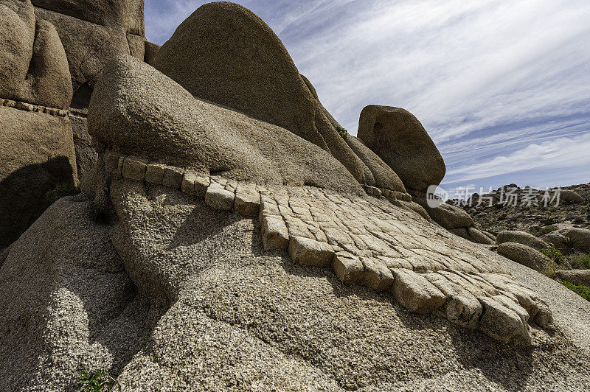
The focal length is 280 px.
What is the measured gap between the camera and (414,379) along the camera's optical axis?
3.31 m

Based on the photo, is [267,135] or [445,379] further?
[267,135]

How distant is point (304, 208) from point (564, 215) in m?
38.3

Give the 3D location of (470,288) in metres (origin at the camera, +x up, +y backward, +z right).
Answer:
(-1.55, -4.63, 2.92)

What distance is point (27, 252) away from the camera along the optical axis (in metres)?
5.37

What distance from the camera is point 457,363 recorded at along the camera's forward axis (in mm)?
3639

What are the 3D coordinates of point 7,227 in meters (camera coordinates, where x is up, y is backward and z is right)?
(-0.88, -7.80, -8.10)

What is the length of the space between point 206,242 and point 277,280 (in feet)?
4.89

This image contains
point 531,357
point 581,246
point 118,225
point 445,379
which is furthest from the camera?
point 581,246

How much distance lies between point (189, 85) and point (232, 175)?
17.1 ft

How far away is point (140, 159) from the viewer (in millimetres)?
5312

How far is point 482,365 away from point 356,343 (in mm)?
1860

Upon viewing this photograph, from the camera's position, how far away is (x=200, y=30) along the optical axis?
9.59m

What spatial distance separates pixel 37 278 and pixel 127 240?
5.48 feet

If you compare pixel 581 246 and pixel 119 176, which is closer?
pixel 119 176

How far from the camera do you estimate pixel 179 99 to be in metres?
6.31

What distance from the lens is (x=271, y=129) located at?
9.09 m

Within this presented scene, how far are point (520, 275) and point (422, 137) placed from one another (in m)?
9.88

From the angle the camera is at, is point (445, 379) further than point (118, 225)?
No

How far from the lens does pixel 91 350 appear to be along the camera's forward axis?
11.5 ft

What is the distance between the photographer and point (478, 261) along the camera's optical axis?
6.59 metres

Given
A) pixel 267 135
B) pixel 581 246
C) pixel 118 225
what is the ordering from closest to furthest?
1. pixel 118 225
2. pixel 267 135
3. pixel 581 246

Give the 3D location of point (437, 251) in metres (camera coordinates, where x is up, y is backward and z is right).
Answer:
(-1.24, -6.18, 3.18)
